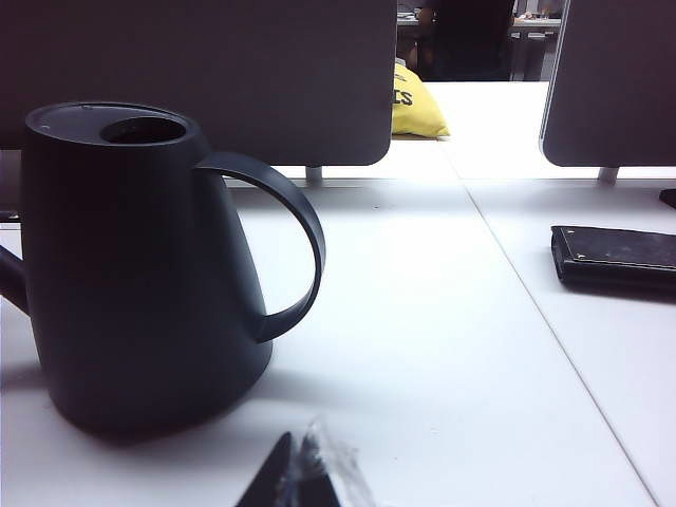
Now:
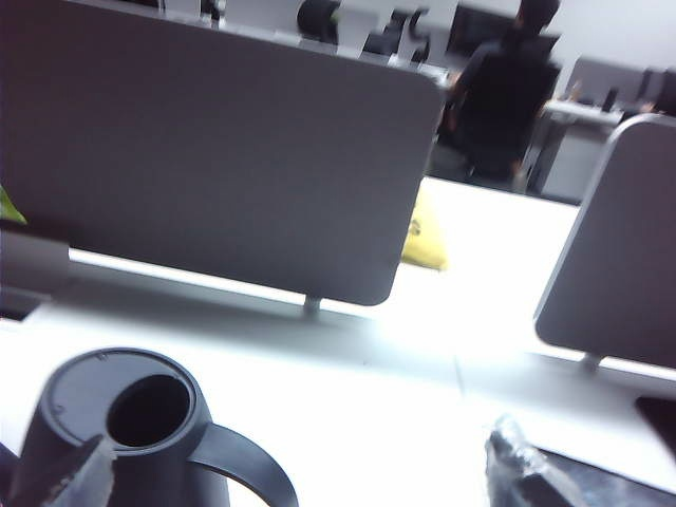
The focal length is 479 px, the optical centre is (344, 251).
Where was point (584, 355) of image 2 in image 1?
[599, 171]
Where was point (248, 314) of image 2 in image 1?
[250, 190]
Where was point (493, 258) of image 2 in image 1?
[491, 125]
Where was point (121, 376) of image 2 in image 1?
[110, 116]
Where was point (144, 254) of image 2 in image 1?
hidden
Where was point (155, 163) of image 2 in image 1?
[123, 39]
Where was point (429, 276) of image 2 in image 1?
[428, 144]
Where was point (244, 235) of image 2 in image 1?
[229, 104]
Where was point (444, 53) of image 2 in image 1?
out of view
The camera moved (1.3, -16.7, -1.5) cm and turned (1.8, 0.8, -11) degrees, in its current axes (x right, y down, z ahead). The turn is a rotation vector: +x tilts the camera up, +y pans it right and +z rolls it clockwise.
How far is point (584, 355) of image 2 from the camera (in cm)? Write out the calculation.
Same point in image 1: (599, 171)
Lens distortion: small
Corrected for the turn = (599, 171) rotated by (-1.8, -0.8, 11) degrees = (599, 236)
Shift in y = 236 - 355 = -119 px
Pixels from centre = 236 - 251 = -15 px
Depth = (focal length * move down - pixels from centre * move ahead) / shift = (479 * (-16.7) - (-15) * (-1.5)) / (-119) = (-7999.3 - 22.5) / (-119) = -8021.8 / (-119) = 67.4 cm
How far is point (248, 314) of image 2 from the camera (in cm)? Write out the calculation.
Same point in image 1: (250, 190)
Lens distortion: small
Corrected for the turn = (250, 190) rotated by (-1.8, -0.8, 11) degrees = (255, 188)
Shift in y = 188 - 314 = -126 px
Pixels from centre = 188 - 251 = -63 px
Depth = (focal length * move down - pixels from centre * move ahead) / shift = (479 * (-16.7) - (-63) * (-1.5)) / (-126) = (-7999.3 - 94.5) / (-126) = -8093.8 / (-126) = 64.2 cm
